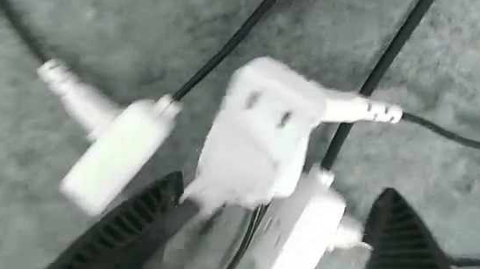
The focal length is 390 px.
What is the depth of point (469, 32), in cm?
17.6
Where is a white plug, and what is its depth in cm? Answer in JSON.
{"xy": [303, 225], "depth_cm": 17.5}
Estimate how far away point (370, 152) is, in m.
0.20
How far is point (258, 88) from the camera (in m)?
0.13
